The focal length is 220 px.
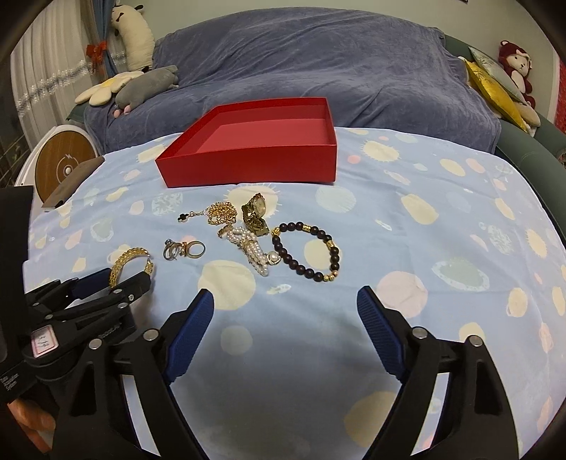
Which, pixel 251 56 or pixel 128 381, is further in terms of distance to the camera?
pixel 251 56

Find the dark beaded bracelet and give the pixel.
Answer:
(307, 251)

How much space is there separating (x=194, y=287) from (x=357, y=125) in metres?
0.794

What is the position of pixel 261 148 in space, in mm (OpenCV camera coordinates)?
(-24, -90, 230)

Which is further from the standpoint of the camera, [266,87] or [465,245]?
[266,87]

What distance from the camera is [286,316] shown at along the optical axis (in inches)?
6.11

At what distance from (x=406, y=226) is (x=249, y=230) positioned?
16.4cm

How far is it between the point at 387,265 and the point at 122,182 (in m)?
0.437

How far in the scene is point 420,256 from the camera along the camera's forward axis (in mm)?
178

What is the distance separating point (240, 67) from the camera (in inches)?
37.17

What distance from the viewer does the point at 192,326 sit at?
8.3 cm

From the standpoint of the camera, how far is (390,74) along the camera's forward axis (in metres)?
0.786

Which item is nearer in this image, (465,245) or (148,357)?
(148,357)

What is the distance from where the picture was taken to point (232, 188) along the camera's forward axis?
0.864 ft

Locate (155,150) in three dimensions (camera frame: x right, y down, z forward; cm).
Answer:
(-27.2, -16.9, 38.7)

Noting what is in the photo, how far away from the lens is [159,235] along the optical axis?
22.2 centimetres

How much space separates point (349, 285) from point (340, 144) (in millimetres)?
246

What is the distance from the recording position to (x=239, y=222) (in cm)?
22.8
